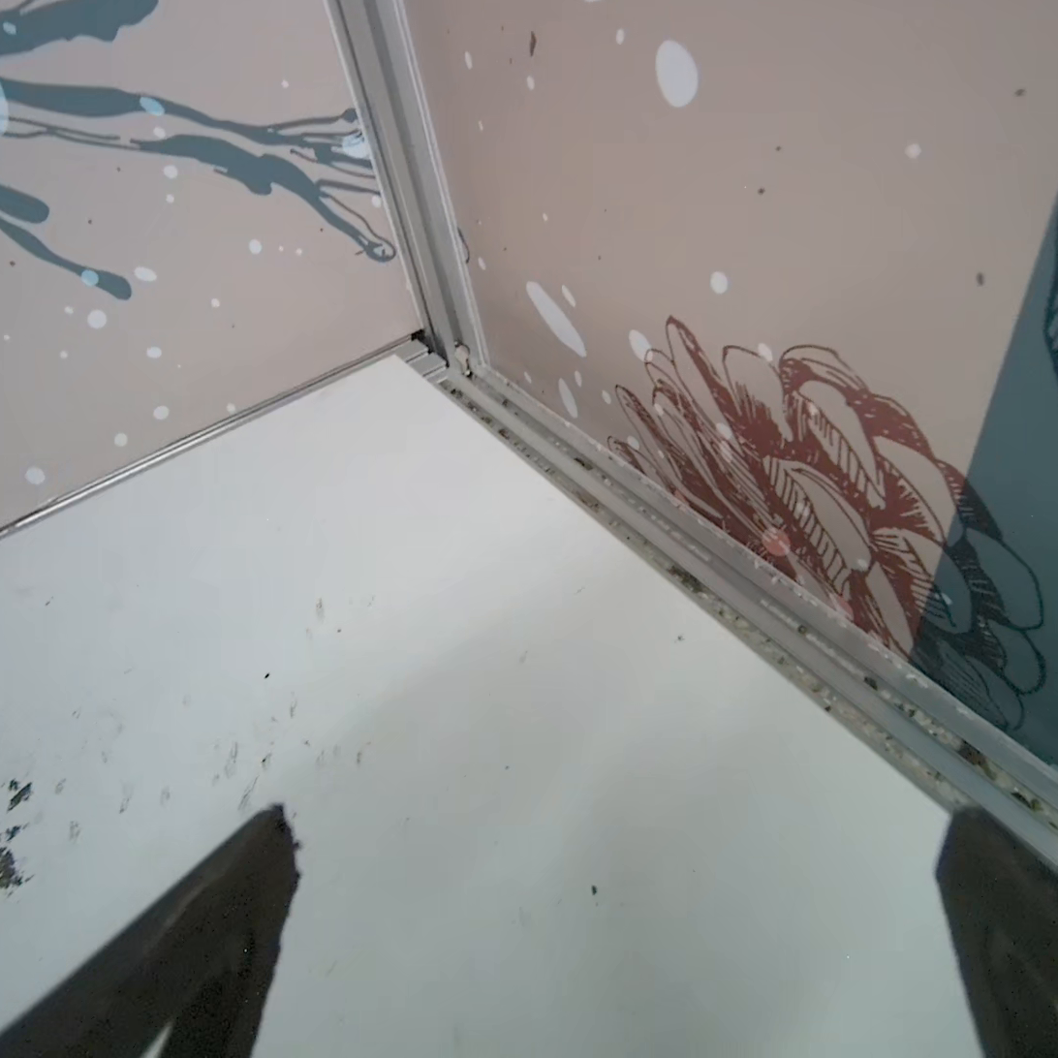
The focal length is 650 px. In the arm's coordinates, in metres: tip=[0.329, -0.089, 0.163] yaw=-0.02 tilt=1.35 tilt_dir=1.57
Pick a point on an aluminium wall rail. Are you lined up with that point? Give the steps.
Aluminium wall rail: at (802, 619)
Spot straight below the gripper: below the image
Offset right in the image ≈ 0.085 m
Offset up in the image ≈ 0.189 m
Image right, in the arm's axes = (cos(yaw), sin(yaw)) = (cos(-0.02), sin(-0.02)) = (1.000, -0.020)
Image up, in the arm's axes = (-sin(yaw), cos(yaw)) = (0.020, 1.000)
Move = offset right · image right + offset up · image up = 0.085 · (1.000, -0.020) + 0.189 · (0.020, 1.000) = (0.089, 0.187) m
Goal = tip + move = (0.329, -0.089) + (0.089, 0.187) = (0.418, 0.098) m
Length of the move = √(0.089² + 0.187²) = 0.207 m
Lined up (within 0.02 m)? 0.207 ≥ 0.02, so no
